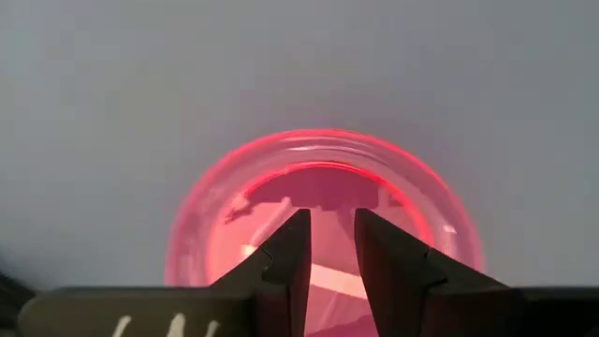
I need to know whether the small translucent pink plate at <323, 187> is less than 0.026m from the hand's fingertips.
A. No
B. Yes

A

